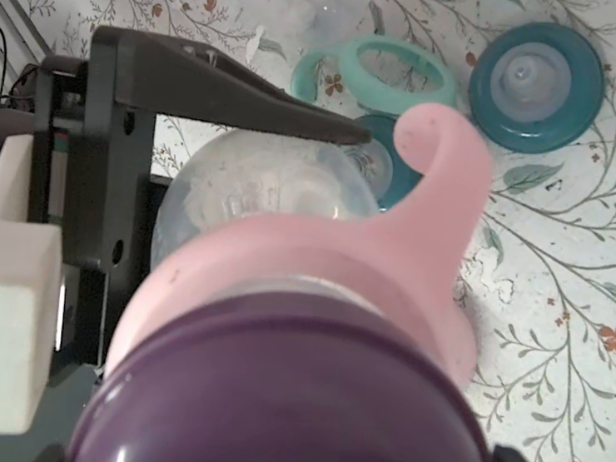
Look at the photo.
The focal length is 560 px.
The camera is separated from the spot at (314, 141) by 0.19 m.
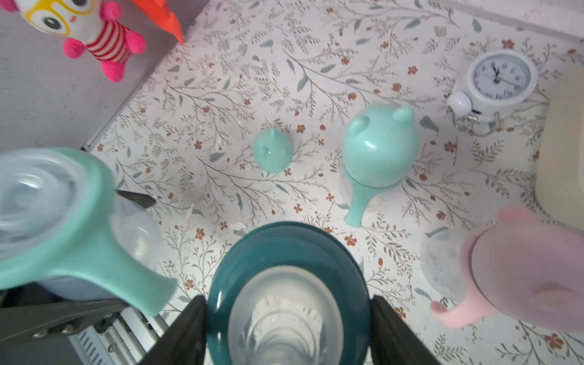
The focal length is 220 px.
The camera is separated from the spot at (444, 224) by 0.32 m.
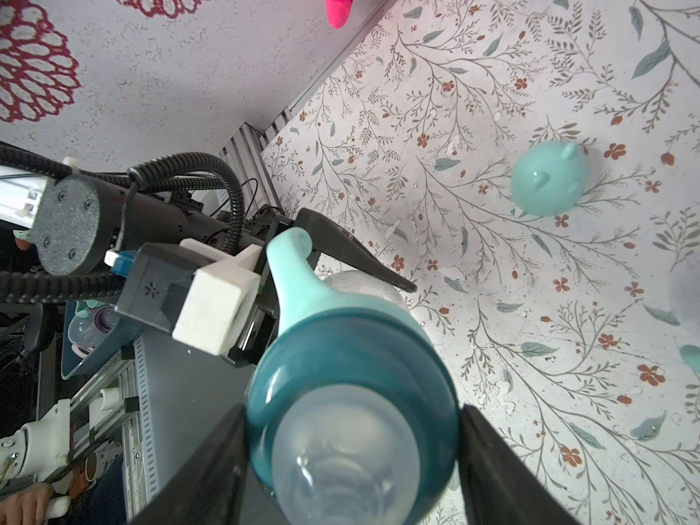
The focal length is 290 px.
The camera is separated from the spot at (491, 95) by 0.37 m.
